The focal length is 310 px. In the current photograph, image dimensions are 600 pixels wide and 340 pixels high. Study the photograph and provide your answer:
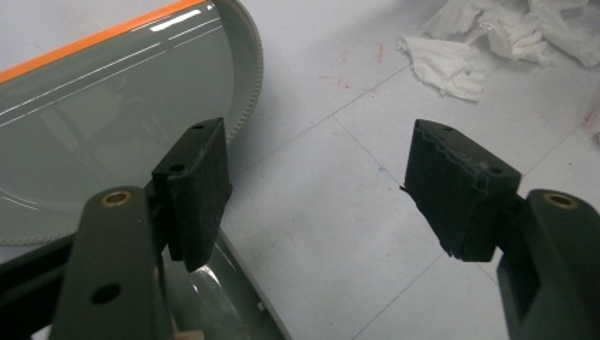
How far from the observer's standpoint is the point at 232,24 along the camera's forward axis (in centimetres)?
19.7

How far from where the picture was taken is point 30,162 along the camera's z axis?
0.163 m

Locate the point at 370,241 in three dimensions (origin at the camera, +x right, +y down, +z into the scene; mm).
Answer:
(34, 34, 148)

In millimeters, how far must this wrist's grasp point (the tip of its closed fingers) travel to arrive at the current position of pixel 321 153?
61

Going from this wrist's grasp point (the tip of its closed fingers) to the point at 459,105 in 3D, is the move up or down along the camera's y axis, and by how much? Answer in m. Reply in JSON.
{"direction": "up", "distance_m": 0.034}

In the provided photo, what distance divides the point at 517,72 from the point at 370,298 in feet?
0.562

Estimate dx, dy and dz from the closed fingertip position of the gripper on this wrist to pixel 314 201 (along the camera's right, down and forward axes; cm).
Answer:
(0.3, 2.1, 4.8)

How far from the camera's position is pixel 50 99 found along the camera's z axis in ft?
0.589

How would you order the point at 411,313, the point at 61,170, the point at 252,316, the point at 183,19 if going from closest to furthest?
the point at 252,316 → the point at 411,313 → the point at 61,170 → the point at 183,19

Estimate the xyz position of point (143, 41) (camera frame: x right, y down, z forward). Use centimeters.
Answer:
(-10.2, -8.4, 19.8)

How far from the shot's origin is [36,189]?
15.7 centimetres

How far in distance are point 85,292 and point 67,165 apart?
0.473ft

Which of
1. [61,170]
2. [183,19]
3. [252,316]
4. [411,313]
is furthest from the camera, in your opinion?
[183,19]

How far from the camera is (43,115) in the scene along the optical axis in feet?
0.575

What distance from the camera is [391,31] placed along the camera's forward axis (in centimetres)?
21.0

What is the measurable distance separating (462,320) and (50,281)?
14.7 cm

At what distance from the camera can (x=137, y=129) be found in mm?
173

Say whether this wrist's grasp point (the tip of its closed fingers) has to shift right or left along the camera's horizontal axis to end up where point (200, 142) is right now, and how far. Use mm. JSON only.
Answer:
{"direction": "left", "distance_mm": 34}

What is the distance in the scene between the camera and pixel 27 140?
0.552 ft

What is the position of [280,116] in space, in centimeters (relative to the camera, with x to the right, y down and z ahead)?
(-1.1, -3.1, 17.8)

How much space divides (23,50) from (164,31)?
0.294 ft

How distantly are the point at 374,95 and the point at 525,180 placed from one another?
94 millimetres

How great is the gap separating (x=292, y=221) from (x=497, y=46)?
173 mm

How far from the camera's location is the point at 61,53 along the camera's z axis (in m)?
0.194

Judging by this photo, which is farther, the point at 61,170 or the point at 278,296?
the point at 61,170

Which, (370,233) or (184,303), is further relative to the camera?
(370,233)

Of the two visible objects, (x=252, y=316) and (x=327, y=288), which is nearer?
(x=252, y=316)
